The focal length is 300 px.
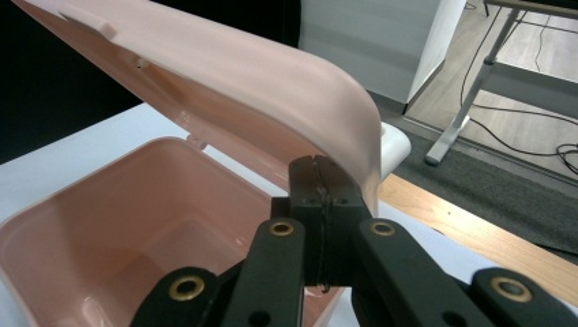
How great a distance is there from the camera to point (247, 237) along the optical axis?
0.32m

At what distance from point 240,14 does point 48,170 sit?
99.9 centimetres

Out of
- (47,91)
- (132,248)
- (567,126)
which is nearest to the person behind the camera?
(132,248)

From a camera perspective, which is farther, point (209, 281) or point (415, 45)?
point (415, 45)

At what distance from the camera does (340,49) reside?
1666 millimetres

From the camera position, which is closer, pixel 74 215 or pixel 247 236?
pixel 74 215

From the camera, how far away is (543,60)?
6.704 feet

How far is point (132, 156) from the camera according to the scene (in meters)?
0.27

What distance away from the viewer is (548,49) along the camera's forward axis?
2.18 m

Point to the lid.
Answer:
(259, 75)

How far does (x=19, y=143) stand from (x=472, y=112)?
81.43 inches

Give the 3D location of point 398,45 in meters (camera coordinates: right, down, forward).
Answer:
(0.554, -0.591, 1.482)

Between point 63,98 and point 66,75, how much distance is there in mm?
70

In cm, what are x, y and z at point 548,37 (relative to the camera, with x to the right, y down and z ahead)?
(205.3, -99.3, 232.6)

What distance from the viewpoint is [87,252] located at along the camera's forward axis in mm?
277

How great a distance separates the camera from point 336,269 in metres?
0.08

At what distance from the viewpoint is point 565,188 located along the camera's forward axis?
1.32m

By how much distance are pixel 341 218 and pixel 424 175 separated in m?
1.42
